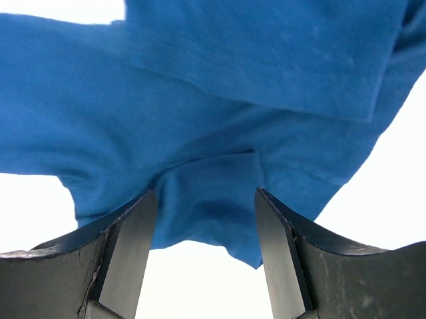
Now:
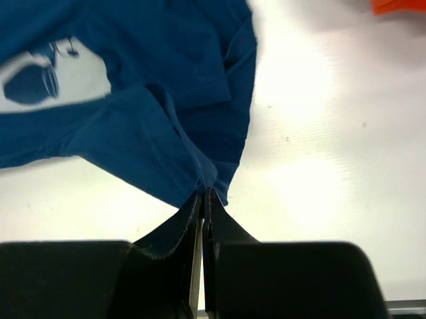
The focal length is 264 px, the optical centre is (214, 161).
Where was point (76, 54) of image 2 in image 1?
out of view
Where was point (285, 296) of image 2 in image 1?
on the gripper
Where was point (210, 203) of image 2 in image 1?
on the gripper
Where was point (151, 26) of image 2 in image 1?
out of view
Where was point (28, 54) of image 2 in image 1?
out of view
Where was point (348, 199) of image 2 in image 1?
out of view
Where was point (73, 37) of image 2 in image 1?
out of view
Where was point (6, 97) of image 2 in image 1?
out of view
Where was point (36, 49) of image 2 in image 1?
out of view
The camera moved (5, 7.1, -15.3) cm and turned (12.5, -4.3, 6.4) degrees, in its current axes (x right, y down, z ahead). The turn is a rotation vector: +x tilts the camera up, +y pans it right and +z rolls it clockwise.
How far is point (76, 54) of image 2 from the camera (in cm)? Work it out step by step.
Same point in image 1: out of view, so can't triangulate
Depth by eye ≈ 31.7 cm
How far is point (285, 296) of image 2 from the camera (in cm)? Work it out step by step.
Same point in image 1: it moves with the camera, so can't triangulate
Depth by eye ≈ 3.0 cm
